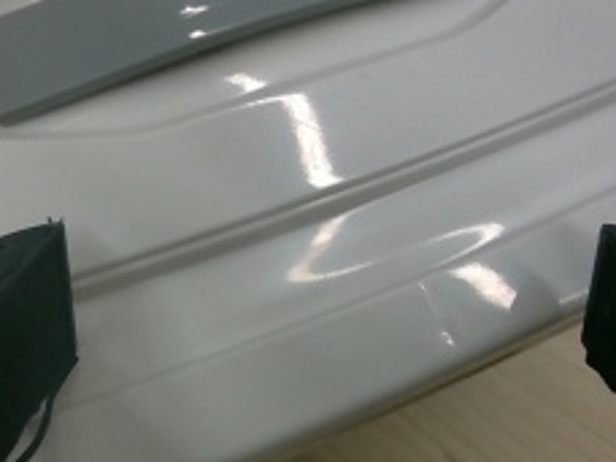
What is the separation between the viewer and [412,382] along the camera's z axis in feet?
0.33

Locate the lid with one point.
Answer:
(274,155)

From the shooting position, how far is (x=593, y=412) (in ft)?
0.77

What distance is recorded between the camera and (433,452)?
0.22 metres

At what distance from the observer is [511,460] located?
22.4cm
